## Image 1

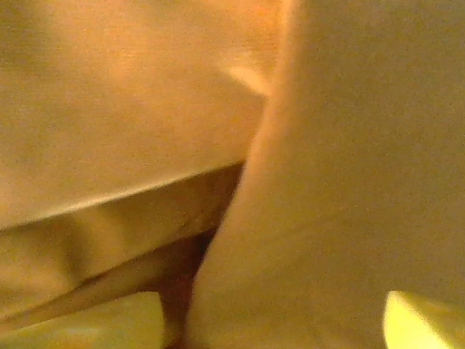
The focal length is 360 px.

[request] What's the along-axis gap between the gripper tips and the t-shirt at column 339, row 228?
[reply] Roughly 4.5 cm
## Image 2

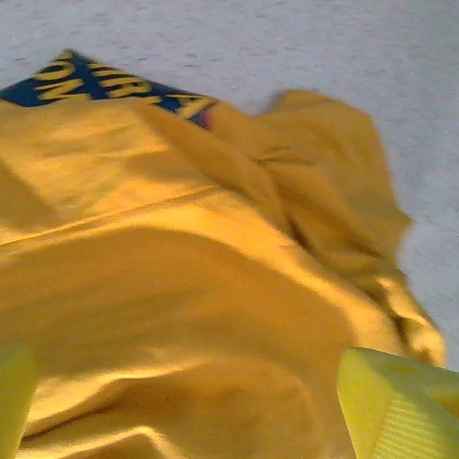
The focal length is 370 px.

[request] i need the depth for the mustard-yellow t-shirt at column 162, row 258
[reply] Roughly 18.7 cm
